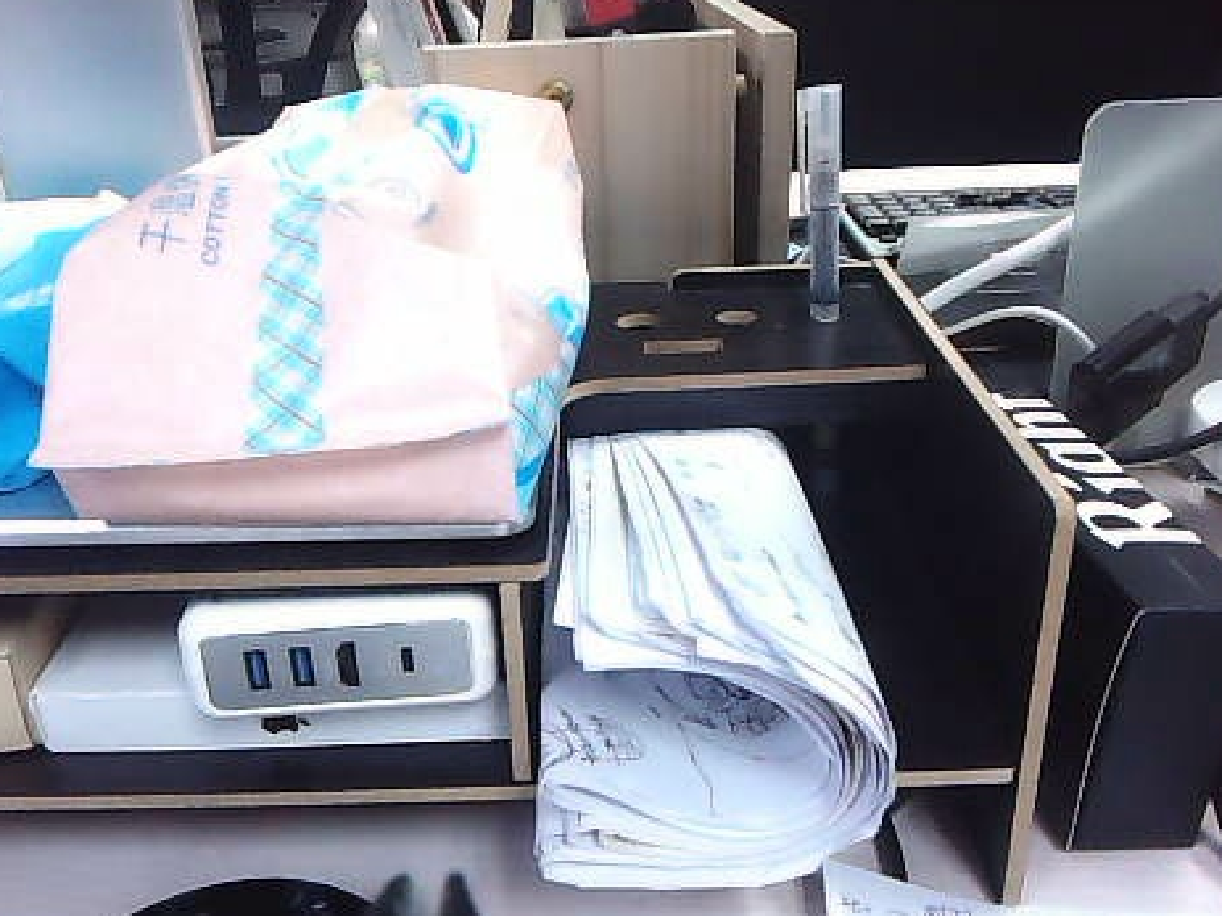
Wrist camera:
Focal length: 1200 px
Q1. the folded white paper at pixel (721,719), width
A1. Around 6.5cm, I'd say.

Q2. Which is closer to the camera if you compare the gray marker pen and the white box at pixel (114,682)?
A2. The white box is the nearer one.

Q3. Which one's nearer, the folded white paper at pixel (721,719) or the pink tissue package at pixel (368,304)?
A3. The pink tissue package, I think.

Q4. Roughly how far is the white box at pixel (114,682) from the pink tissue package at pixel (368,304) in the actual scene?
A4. About 13.5cm.

